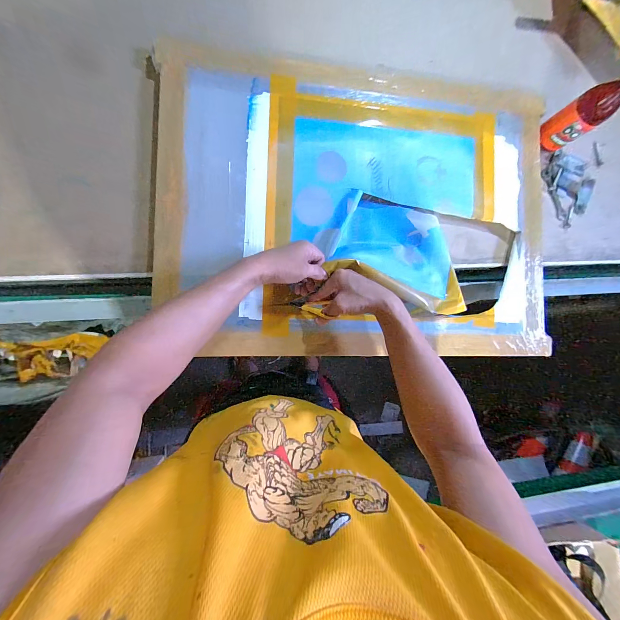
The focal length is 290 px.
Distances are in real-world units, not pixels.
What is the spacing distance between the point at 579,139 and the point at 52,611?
990 millimetres

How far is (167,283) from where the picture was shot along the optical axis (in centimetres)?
47.2

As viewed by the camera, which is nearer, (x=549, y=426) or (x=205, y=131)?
(x=205, y=131)

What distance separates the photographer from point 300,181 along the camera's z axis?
0.514 metres

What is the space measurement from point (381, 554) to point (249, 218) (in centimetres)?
47.5

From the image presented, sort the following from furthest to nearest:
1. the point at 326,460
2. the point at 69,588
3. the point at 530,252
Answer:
the point at 530,252, the point at 326,460, the point at 69,588

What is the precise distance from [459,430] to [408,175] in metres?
0.451

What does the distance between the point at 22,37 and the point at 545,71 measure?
988mm

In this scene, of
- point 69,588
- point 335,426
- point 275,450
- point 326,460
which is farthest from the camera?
point 335,426

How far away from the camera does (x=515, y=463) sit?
1568mm

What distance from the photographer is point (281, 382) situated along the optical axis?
0.528m

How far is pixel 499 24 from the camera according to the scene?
61.6 centimetres

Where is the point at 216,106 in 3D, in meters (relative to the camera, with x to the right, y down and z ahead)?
(-0.162, -0.352, 0.498)

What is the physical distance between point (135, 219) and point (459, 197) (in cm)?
60.3

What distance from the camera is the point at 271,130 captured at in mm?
511

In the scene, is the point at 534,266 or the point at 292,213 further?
the point at 534,266

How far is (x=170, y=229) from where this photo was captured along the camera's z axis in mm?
487

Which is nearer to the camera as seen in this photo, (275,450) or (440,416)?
(275,450)

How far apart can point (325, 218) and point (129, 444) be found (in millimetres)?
431

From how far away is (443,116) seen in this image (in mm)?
562

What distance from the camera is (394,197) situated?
1.797ft

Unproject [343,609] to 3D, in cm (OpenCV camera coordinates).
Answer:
(2.0, 17.7, 17.0)

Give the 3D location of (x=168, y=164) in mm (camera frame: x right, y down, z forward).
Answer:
(-240, -246, 490)
